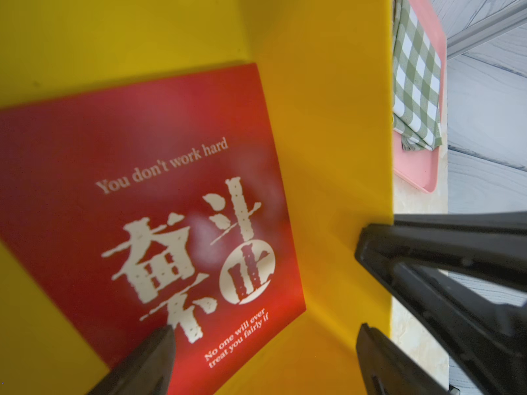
Q: is the pink tray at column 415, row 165 on the gripper's right side
Answer yes or no.
A: Yes.
Q: Relative to the hand, does the green-white checked cloth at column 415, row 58 fall on the left or right?
A: Right.
Q: How far does the hand have to reach forward to get level with the pink tray, in cm?
A: 29 centimeters.
Q: Is moving up or moving down in the wrist cam view what aims the gripper at the green-white checked cloth?
A: Up.
Q: What is the forward (approach-axis) distance from the jaw tips to the green-white checked cloth, in cm?
A: 33 centimeters.
